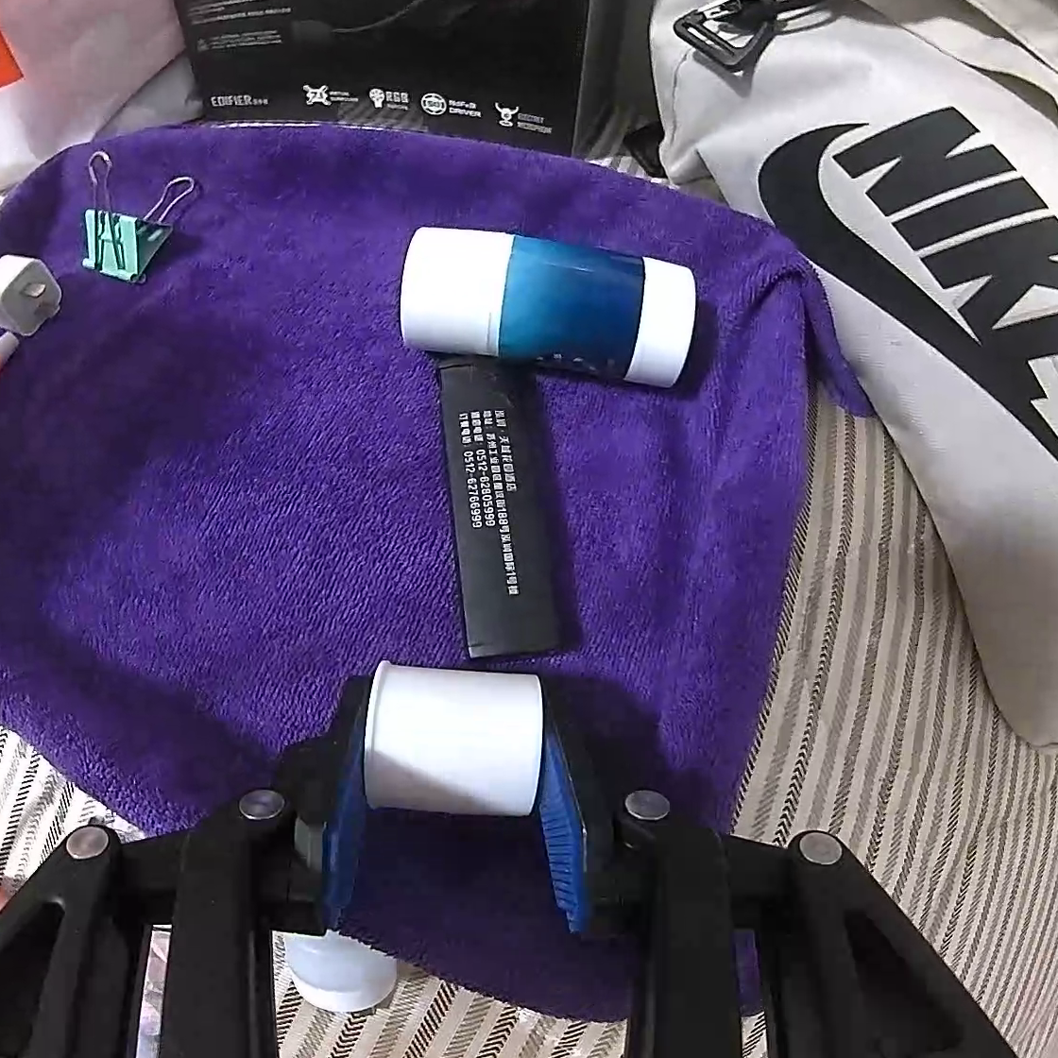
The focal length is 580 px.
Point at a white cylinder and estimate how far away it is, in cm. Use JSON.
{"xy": [451, 742], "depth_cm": 9.9}
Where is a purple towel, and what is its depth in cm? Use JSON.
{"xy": [188, 516], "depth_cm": 14.8}
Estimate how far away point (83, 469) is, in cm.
15.6
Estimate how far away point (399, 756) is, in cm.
9.9
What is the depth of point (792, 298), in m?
0.132
